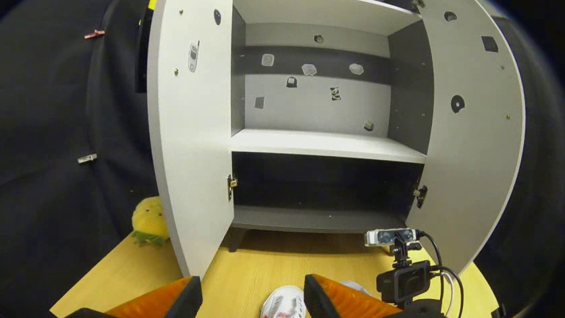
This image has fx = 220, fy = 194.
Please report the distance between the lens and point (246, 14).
51.7 cm.
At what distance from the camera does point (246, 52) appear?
62.7 cm.
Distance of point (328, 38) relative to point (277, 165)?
52.7 cm.
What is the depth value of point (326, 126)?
69.2 cm.
